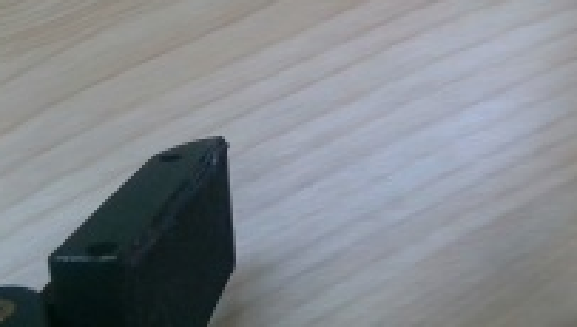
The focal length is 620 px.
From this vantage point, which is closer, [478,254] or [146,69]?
[478,254]

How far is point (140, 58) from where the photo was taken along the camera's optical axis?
0.456ft

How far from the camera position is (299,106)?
13.3cm

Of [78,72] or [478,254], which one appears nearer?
[478,254]

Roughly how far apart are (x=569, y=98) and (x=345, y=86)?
5.1 cm

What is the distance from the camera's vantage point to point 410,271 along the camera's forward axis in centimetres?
11.5

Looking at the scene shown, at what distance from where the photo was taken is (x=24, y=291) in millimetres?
70

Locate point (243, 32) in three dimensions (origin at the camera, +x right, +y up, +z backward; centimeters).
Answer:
(-1.0, 3.0, -14.2)

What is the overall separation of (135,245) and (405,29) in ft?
0.31

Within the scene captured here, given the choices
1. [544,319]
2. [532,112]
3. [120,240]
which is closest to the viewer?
[120,240]

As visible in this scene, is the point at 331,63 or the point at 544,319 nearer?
the point at 544,319

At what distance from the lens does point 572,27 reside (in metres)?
0.14

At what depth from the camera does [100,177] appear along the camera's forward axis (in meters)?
0.13

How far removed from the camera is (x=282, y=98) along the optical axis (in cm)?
13.4

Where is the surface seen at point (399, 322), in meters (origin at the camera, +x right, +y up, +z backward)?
(0.020, -0.029, -0.111)

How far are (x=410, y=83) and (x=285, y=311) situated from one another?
0.185 feet

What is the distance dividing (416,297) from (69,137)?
0.247 ft

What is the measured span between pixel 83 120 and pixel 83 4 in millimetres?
31

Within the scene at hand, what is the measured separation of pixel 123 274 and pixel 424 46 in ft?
0.31

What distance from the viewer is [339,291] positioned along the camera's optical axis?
0.11m

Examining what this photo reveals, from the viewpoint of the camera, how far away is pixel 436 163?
12.6cm

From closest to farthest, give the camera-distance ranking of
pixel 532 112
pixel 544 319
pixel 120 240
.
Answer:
pixel 120 240 → pixel 544 319 → pixel 532 112

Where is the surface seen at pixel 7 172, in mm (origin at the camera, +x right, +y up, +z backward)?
(-53, -1, -127)
